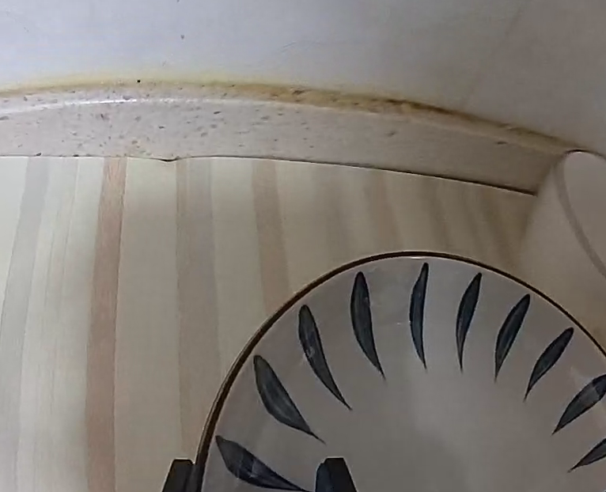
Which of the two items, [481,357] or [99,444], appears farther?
[99,444]

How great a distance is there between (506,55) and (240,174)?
0.173m

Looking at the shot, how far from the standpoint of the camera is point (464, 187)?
0.321 metres

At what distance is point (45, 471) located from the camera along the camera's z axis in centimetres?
16.5

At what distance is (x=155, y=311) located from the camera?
0.217 m

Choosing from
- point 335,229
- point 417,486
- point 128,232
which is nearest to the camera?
point 417,486

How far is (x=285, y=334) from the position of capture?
126 millimetres

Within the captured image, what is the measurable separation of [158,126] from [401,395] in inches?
7.52

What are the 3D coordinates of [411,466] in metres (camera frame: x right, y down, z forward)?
(0.037, 0.069, 0.142)

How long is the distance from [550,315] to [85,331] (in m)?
0.196

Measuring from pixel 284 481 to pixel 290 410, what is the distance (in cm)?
1.9

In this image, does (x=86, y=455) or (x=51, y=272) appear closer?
(x=86, y=455)

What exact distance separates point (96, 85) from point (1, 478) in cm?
19.9

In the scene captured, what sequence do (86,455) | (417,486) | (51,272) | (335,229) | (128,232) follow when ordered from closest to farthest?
1. (417,486)
2. (86,455)
3. (51,272)
4. (128,232)
5. (335,229)

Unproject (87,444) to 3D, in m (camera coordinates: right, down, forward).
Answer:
(-0.090, 0.081, 0.176)

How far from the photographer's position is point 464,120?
296 millimetres

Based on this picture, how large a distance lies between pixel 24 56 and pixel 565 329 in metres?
0.273

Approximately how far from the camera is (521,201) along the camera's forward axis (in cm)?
33.3

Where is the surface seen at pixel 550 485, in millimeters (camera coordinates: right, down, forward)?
(94, 81, 145)

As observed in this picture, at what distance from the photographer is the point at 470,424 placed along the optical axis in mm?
153

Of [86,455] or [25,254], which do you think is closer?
[86,455]

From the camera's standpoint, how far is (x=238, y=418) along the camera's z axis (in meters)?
0.109

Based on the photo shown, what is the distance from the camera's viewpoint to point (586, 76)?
0.268m
